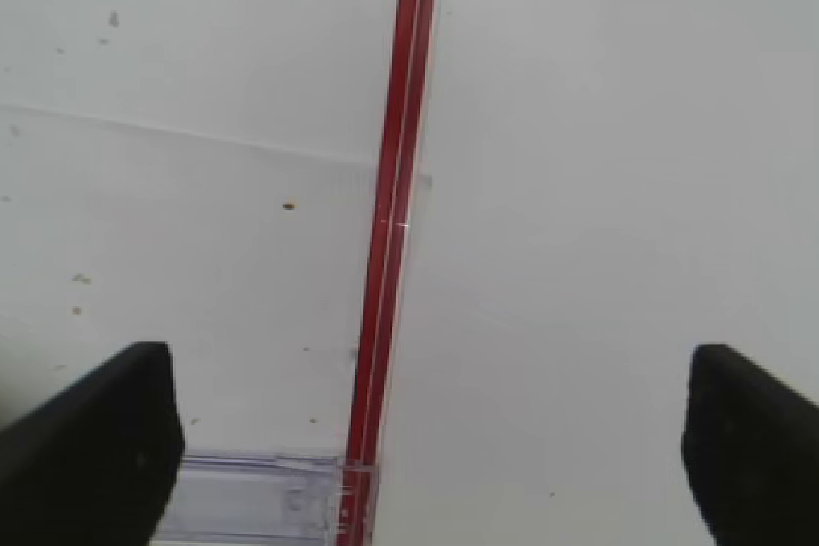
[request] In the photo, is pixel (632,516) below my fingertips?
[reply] yes
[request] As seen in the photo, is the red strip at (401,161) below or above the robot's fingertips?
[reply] above
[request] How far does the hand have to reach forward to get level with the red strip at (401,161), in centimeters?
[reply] 11.6 centimeters
